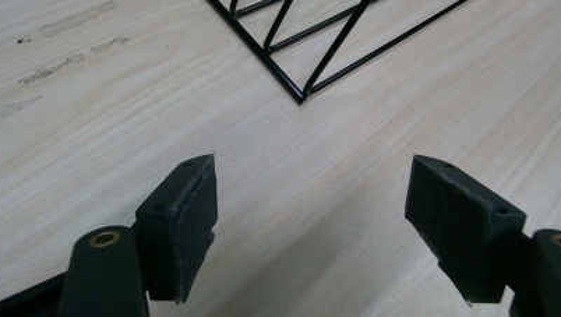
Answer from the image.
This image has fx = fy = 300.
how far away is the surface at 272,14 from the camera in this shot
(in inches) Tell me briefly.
The depth is 7.0 inches.

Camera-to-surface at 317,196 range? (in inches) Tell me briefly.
Approximately 5.4 inches.

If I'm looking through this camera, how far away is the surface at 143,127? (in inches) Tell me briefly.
Its depth is about 5.5 inches.

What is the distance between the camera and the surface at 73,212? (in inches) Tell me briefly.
That's 4.8 inches.

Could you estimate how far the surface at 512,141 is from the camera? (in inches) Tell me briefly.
Its depth is about 6.4 inches.

